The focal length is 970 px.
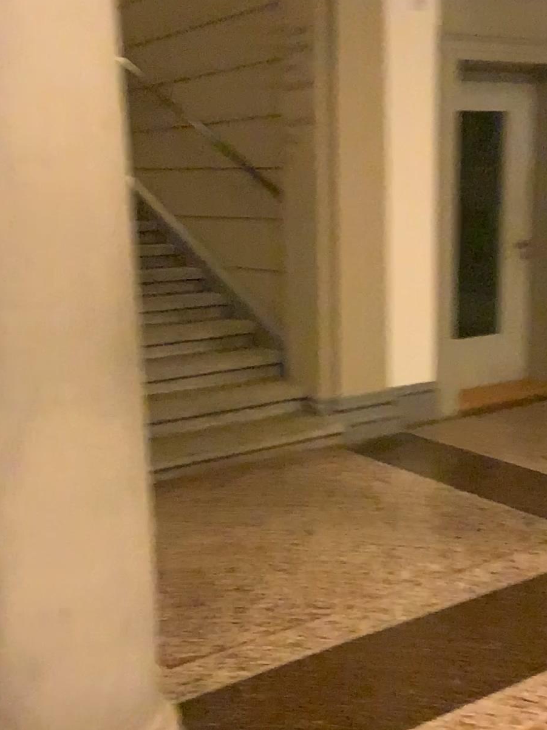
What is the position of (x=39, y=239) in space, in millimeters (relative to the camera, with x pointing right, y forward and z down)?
(-474, 1973, -253)

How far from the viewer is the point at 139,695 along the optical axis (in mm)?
2253

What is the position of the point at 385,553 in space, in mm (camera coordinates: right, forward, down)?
(453, 3889, 765)

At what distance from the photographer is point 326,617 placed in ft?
10.9

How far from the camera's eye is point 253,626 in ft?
10.8

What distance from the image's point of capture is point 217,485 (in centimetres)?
481

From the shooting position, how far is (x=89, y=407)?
2081 millimetres

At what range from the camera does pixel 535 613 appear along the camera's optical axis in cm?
329

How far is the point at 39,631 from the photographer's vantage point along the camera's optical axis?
2112 millimetres

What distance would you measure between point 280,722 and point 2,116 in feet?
5.76

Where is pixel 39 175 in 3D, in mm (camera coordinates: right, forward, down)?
(-469, 1957, -379)

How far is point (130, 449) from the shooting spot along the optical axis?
2178 mm

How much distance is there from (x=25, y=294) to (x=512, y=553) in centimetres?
253

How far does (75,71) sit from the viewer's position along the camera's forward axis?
77.7 inches
